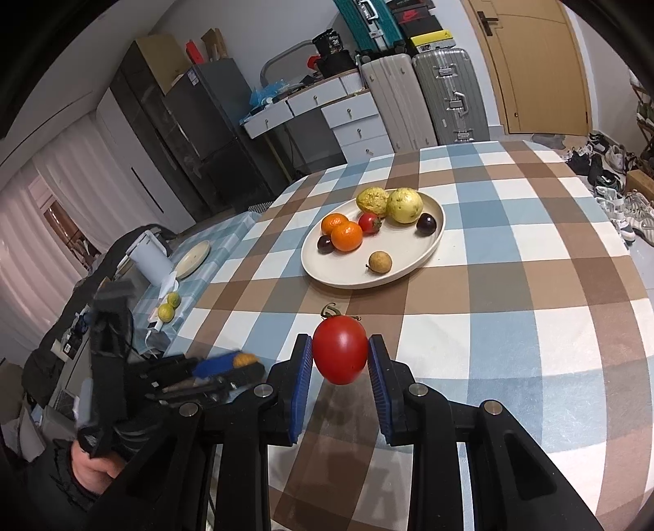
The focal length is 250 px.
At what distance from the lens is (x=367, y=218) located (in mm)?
333

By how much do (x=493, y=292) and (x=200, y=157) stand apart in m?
2.470

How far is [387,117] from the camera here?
129.4 cm

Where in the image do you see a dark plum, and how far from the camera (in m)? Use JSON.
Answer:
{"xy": [325, 244], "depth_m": 0.349}

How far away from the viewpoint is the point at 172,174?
2.110 metres

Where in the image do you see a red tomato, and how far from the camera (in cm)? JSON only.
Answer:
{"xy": [340, 354], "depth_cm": 11.4}

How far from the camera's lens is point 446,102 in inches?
42.36

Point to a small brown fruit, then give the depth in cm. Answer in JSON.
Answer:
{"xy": [380, 262], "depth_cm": 27.4}

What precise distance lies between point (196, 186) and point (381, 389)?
278.2 cm

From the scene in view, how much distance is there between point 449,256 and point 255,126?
1.820 metres

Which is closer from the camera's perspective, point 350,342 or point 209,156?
point 350,342

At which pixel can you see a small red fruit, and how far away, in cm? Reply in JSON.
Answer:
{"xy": [370, 223], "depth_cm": 33.0}

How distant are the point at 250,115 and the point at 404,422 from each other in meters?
2.062

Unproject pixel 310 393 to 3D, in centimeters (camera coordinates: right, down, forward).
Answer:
(-2.7, 10.6, 22.2)

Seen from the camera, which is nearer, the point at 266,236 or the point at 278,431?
the point at 278,431

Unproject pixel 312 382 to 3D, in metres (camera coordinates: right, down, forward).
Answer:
(-0.025, 0.097, 0.229)

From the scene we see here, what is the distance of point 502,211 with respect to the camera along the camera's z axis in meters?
0.279

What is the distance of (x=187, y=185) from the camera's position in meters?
2.210

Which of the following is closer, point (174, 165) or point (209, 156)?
point (209, 156)

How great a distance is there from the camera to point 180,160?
6.398 ft

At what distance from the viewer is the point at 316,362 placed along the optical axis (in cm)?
12.2
